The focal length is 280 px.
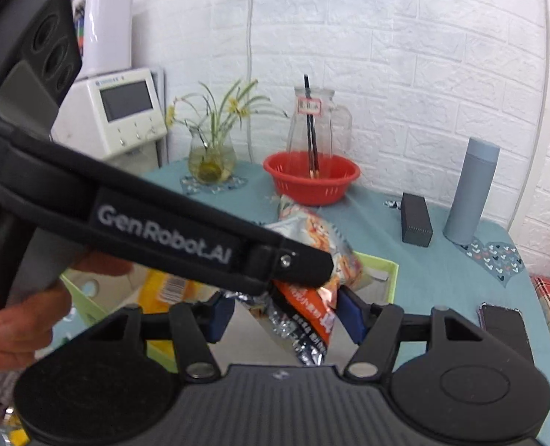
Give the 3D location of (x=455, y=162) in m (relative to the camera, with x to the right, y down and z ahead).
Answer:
(0.373, -0.126, 0.475)

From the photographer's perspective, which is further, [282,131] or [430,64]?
[282,131]

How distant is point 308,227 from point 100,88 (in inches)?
27.56

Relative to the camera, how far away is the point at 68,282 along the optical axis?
0.615ft

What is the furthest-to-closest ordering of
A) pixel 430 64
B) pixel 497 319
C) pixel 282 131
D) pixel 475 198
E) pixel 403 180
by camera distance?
pixel 282 131
pixel 403 180
pixel 430 64
pixel 475 198
pixel 497 319

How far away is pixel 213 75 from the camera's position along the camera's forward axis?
0.626 metres

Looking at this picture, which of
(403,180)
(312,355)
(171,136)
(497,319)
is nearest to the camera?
(312,355)

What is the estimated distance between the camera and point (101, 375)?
0.047m

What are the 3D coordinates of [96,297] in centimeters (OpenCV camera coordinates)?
(-19.0, 7.9, 24.2)

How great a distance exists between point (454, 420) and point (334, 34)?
2.014 ft

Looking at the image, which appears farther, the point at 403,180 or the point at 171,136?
the point at 171,136

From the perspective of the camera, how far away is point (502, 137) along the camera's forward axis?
1.302ft

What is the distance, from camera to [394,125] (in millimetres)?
503

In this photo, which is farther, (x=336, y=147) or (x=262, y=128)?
(x=262, y=128)

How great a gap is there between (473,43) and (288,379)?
61.2 centimetres

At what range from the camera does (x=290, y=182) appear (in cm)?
47.7

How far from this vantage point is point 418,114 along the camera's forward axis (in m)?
0.470

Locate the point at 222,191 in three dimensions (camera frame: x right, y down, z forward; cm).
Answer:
(-10.8, -6.6, 55.7)

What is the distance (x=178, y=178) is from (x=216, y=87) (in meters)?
0.255

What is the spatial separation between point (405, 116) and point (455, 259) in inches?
11.77

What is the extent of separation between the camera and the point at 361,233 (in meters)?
0.431

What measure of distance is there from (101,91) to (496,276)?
0.925m

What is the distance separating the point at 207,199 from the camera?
52.5 cm
